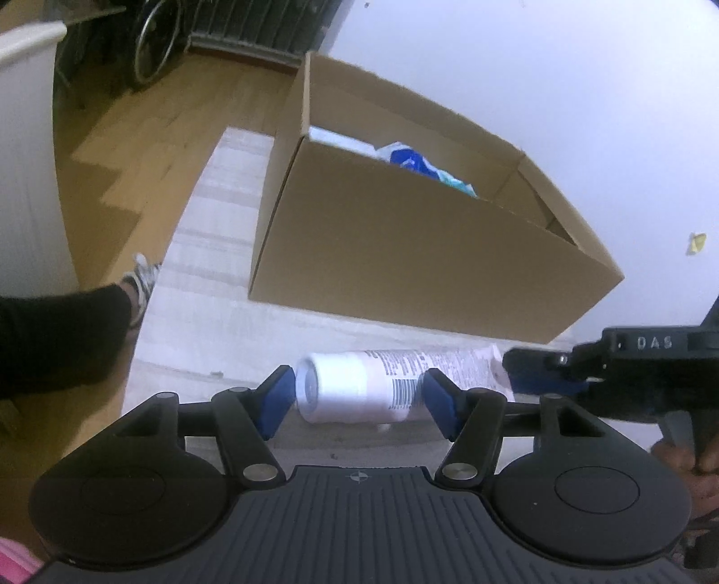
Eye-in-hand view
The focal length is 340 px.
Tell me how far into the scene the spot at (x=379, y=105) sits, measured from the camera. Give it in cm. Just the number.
28.7

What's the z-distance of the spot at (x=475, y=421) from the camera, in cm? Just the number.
8.3

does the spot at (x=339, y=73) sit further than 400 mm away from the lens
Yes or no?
no

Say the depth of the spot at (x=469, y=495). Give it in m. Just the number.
0.054

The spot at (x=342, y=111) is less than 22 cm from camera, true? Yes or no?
no

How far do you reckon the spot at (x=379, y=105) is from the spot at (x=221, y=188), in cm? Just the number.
17.3

